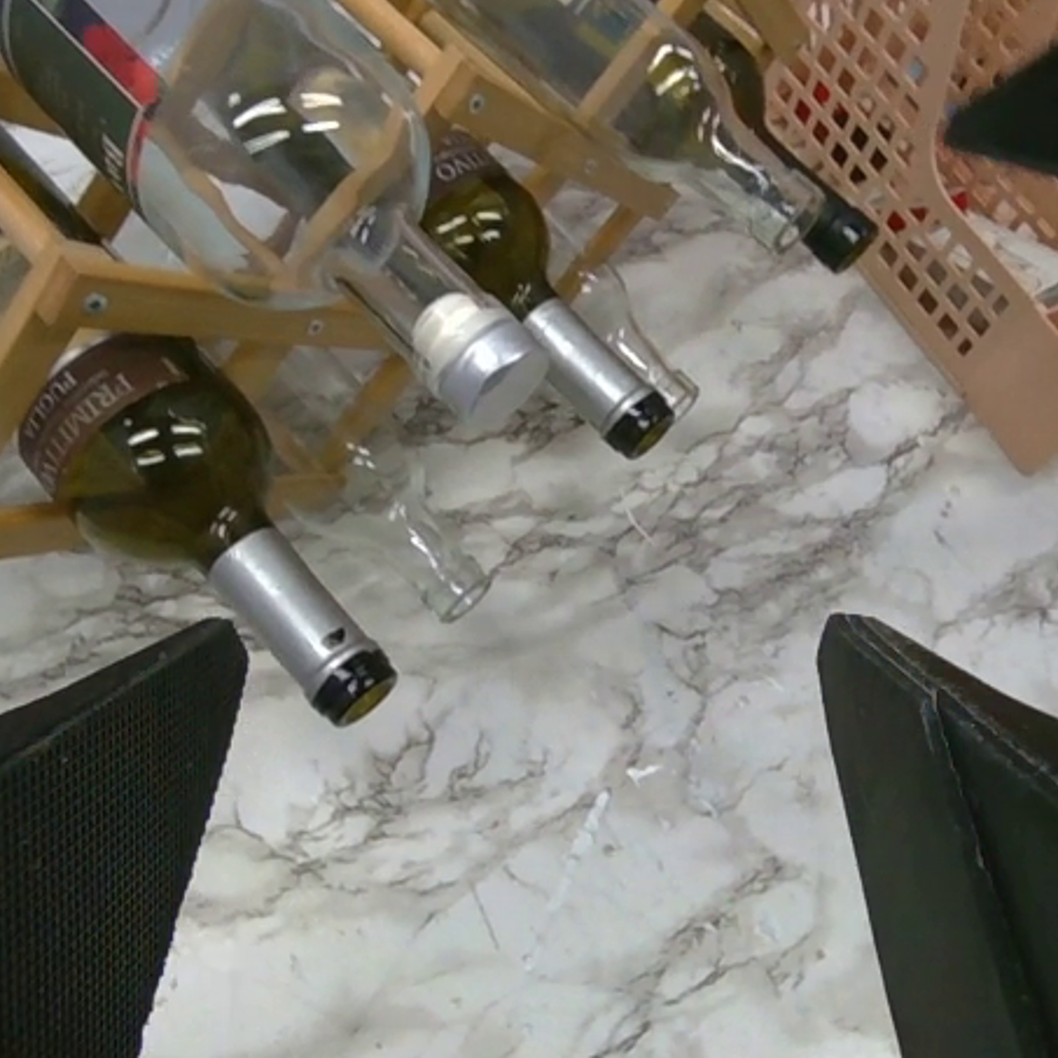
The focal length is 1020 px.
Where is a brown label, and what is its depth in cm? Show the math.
Pixel: (127, 367)
Opposite edges: (23, 462), (162, 338)
Size in pixels = sqrt((162 - 23)^2 + (462 - 338)^2) = 186 px
Real size ≈ 6.2 cm
Distance = focal length * real size / size in pixels = 1020 * 6.2 / 186 = 34.0 cm
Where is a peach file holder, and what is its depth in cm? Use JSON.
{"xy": [930, 8], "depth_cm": 54.7}
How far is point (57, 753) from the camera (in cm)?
9.4
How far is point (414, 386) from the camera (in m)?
0.573
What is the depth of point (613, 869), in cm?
47.3
